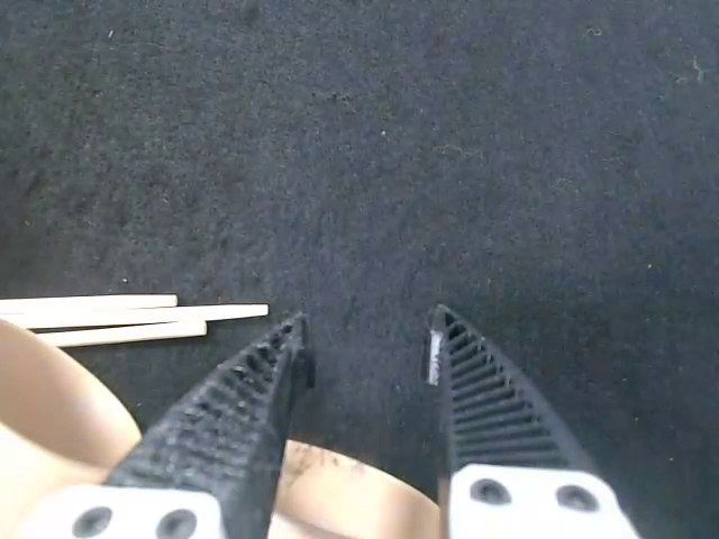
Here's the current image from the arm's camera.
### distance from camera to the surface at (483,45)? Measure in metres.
0.224 metres

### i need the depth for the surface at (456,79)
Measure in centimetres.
22.1 centimetres

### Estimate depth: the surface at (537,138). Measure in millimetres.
214 millimetres

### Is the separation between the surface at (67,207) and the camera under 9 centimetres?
nope

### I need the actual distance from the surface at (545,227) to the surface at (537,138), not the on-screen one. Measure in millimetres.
39 millimetres

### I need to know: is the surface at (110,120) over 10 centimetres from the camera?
yep

